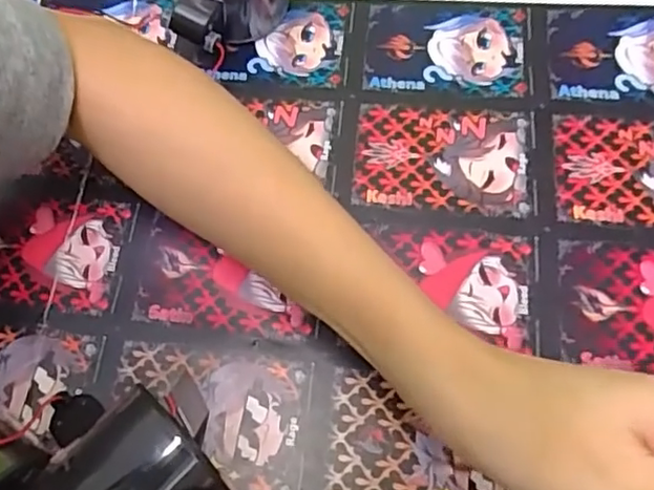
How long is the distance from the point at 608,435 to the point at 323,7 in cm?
25.4

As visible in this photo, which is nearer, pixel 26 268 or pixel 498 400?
pixel 498 400

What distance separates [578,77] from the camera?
317mm

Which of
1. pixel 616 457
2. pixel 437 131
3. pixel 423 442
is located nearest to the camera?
pixel 616 457

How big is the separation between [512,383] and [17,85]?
20.4cm

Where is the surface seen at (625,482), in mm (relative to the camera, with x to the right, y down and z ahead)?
(80, 64, 178)

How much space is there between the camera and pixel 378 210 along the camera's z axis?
0.957 ft

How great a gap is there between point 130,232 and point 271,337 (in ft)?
0.277

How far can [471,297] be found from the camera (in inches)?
10.83

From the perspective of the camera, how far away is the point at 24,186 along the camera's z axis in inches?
11.64

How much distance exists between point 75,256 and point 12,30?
0.340ft

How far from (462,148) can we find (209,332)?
0.479ft

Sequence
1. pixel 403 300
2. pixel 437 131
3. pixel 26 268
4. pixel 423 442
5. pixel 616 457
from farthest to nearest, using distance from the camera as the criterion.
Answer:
1. pixel 437 131
2. pixel 26 268
3. pixel 423 442
4. pixel 403 300
5. pixel 616 457

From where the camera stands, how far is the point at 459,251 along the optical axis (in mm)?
283

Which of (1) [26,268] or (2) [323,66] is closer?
(1) [26,268]

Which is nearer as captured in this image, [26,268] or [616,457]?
[616,457]

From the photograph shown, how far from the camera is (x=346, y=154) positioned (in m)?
0.303

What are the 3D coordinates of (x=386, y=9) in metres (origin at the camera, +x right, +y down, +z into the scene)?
(0.031, -0.127, 0.340)

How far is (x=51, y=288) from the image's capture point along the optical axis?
27.5cm

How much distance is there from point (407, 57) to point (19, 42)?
0.188m

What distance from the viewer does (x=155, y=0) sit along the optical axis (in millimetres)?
350

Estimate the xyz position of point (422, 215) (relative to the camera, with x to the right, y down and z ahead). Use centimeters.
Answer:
(4.2, -1.3, 29.0)

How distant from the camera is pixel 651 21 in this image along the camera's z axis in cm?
32.9
